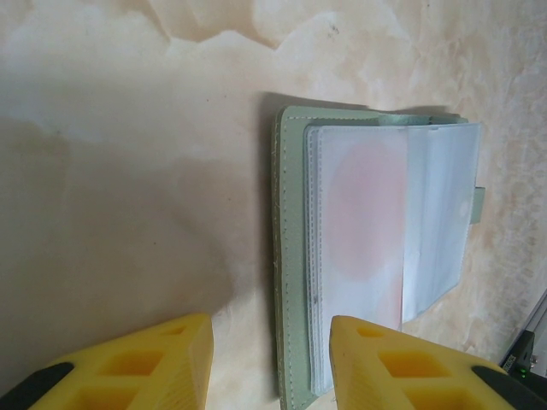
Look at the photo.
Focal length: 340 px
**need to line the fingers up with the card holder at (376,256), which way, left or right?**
right

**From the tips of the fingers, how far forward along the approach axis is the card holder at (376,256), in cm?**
about 4.0cm

